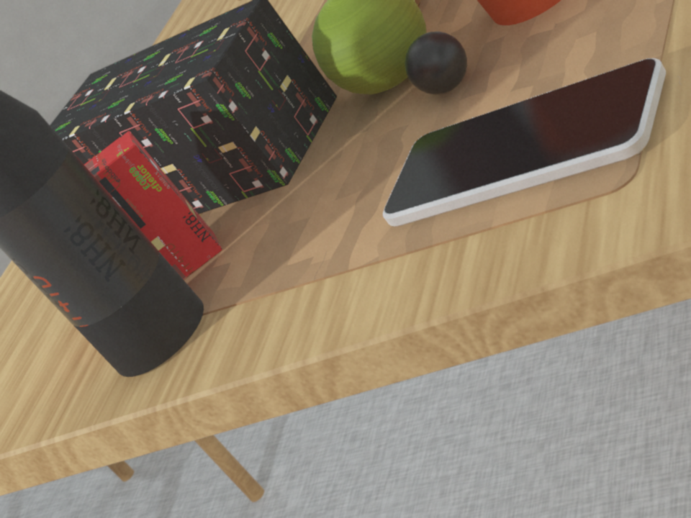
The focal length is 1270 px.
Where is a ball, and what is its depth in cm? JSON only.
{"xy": [435, 62], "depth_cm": 69.4}
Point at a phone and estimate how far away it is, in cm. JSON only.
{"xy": [529, 143], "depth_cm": 60.3}
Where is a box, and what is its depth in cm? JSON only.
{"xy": [209, 106], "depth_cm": 72.4}
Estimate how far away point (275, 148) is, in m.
0.745
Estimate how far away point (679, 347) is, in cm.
172.8
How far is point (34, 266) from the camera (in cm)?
63.9
